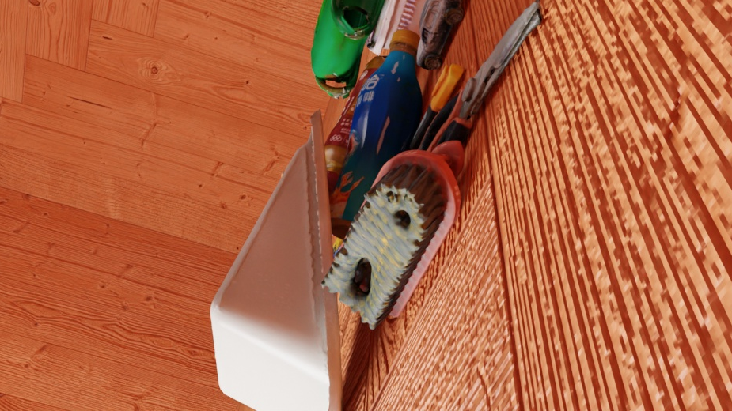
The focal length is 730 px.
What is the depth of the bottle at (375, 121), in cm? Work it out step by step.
Opposite edges: (403, 29), (343, 238)
Real span across the view ~ 20.9 cm
Span in the image = sqrt((403 - 343)**2 + (238 - 29)**2) = 217 px
Distance = focal length * real span / span in the image = 730 * 20.9 / 217 = 70.3 cm
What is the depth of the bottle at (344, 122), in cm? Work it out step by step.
Opposite edges: (384, 55), (330, 197)
Real span across the view ~ 16.5 cm
Span in the image = sqrt((384 - 330)**2 + (197 - 55)**2) = 152 px
Distance = focal length * real span / span in the image = 730 * 16.5 / 152 = 79.2 cm
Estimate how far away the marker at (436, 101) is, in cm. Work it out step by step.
Opposite edges: (455, 63), (417, 148)
Real span across the view ~ 8.0 cm
Span in the image = sqrt((455 - 417)**2 + (148 - 63)**2) = 93 px
Distance = focal length * real span / span in the image = 730 * 8.0 / 93 = 62.8 cm
